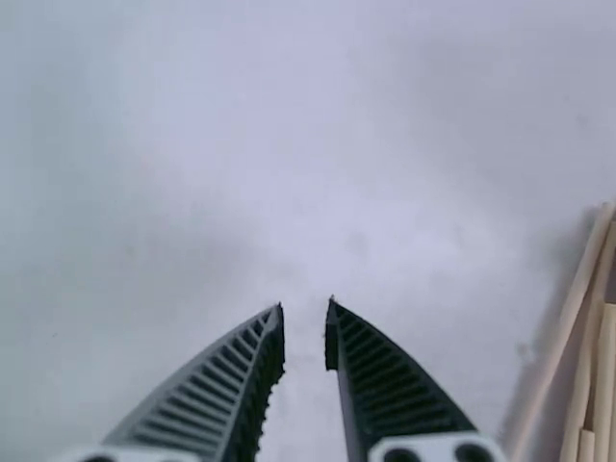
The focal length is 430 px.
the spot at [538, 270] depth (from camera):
7.2 inches.
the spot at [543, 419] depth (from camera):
6.9 inches.
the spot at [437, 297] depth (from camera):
7.2 inches.
